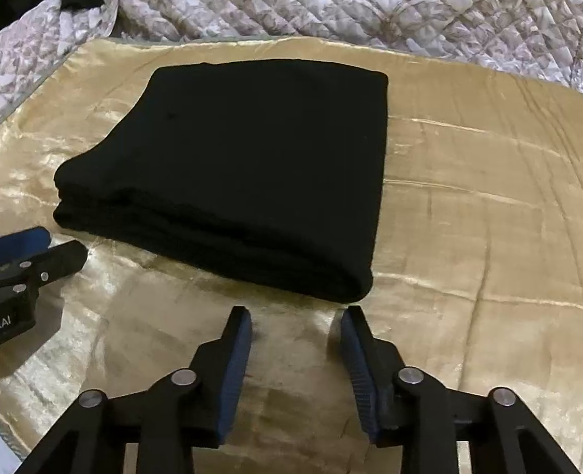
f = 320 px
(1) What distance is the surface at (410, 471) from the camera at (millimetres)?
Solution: Approximately 46 mm
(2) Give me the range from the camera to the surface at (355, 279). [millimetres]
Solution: Approximately 116 mm
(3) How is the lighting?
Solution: Fairly bright and even
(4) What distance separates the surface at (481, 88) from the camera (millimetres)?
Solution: Approximately 251 mm
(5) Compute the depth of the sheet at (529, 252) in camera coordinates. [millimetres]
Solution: Approximately 133 mm
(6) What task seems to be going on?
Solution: Folding or handling a black cloth
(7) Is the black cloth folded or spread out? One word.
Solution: Folded
